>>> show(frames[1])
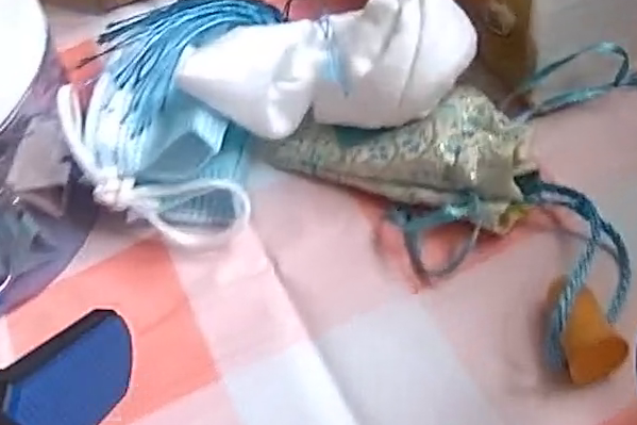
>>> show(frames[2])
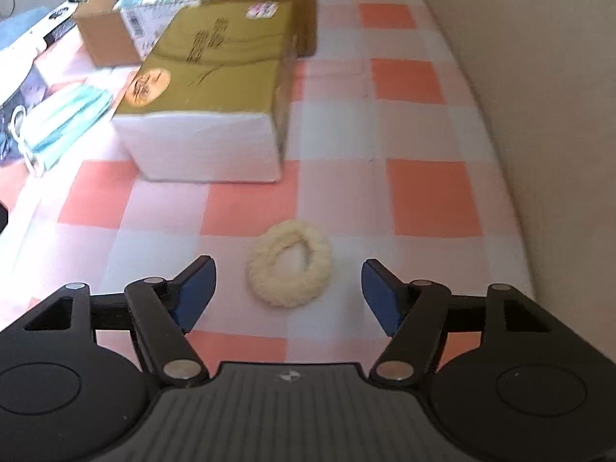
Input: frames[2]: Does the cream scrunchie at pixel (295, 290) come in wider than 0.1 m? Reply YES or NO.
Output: NO
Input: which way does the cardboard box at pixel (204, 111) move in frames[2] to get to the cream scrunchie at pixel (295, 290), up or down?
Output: down
